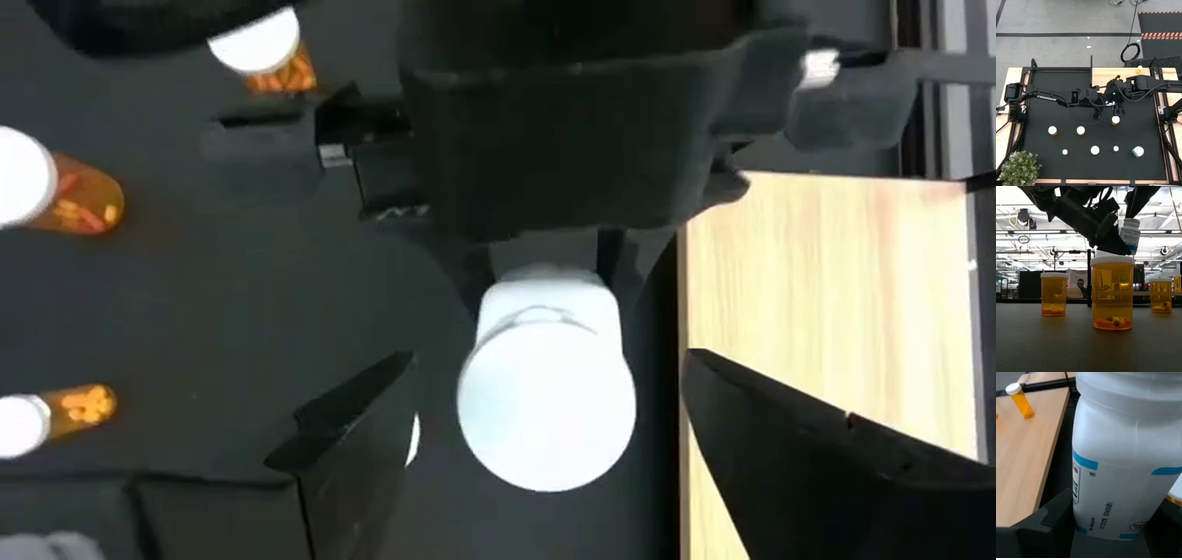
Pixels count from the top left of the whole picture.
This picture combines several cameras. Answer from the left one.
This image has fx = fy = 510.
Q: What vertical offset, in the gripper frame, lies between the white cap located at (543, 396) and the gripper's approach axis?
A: The white cap located at (543, 396) is 0.005 meters down.
